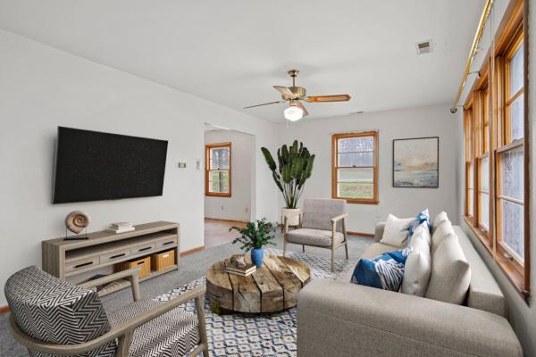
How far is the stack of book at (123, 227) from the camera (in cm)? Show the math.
Opposite edges: (108, 228), (134, 226)
Real span ≈ 31.4 cm
Span in the image = sqrt((134 - 108)^2 + (228 - 226)^2) = 26 px
Focal length ≈ 280 px
Depth = focal length * real span / span in the image = 280 * 31.4 / 26 = 338.2 cm
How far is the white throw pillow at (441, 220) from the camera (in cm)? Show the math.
Opposite edges: (431, 231), (448, 218)
Real span ≈ 22.0 cm
Span in the image = sqrt((448 - 431)^2 + (231 - 218)^2) = 21 px
Depth = focal length * real span / span in the image = 280 * 22.0 / 21 = 293.3 cm
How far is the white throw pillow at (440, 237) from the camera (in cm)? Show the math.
Opposite edges: (431, 250), (453, 228)
Real span ≈ 23.8 cm
Span in the image = sqrt((453 - 431)^2 + (250 - 228)^2) = 31 px
Depth = focal length * real span / span in the image = 280 * 23.8 / 31 = 215.0 cm
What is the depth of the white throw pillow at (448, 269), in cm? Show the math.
Opposite edges: (454, 233), (442, 301)
Real span ≈ 33.9 cm
Span in the image = sqrt((454 - 442)^2 + (301 - 233)^2) = 69 px
Depth = focal length * real span / span in the image = 280 * 33.9 / 69 = 137.6 cm
